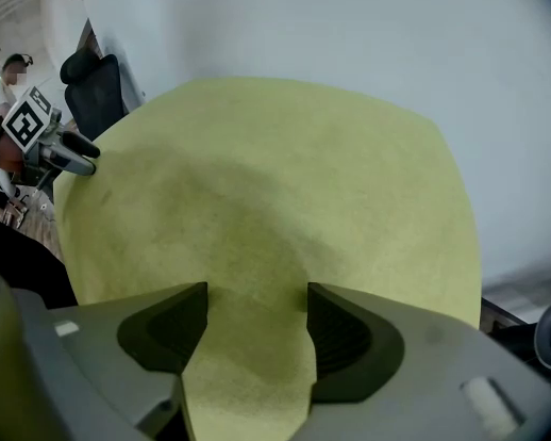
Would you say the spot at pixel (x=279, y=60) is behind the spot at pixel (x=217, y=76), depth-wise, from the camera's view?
Nope

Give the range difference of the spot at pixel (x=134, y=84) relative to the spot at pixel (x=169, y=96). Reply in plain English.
8.2 cm more distance.

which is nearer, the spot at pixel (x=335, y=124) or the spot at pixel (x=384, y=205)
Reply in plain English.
The spot at pixel (x=384, y=205), by the look of it.

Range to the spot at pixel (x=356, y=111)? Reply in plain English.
25.8 cm or so.

